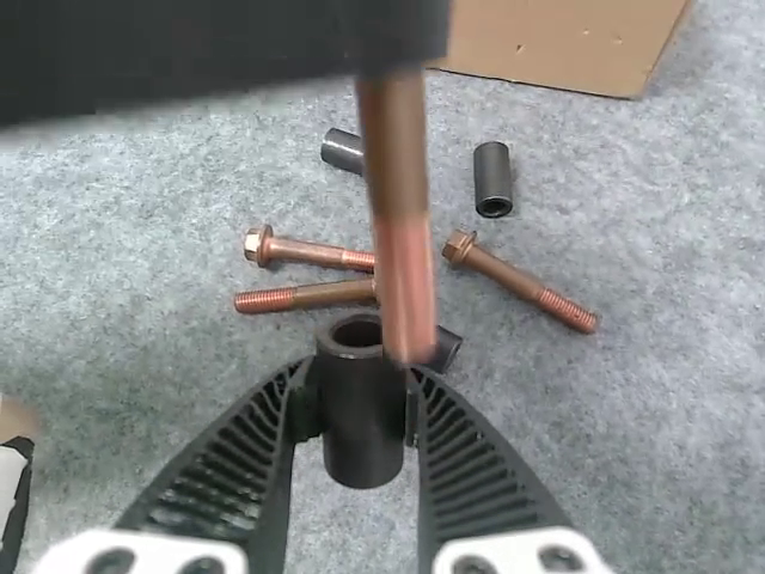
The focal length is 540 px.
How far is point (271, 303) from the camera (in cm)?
24.5
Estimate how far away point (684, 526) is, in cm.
20.7
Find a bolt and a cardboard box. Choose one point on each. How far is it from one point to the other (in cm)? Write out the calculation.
Bolt: at (460, 250), depth ≈ 24.3 cm
Cardboard box: at (593, 47), depth ≈ 27.1 cm
Gap across the image ≈ 12.5 cm
Depth gap = 27.1 - 24.3 = 2.8 cm
Distance = √(gap across the image² + depth gap²) = √(12.5² + 2.8²) = 12.8 cm
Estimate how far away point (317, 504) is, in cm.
21.5
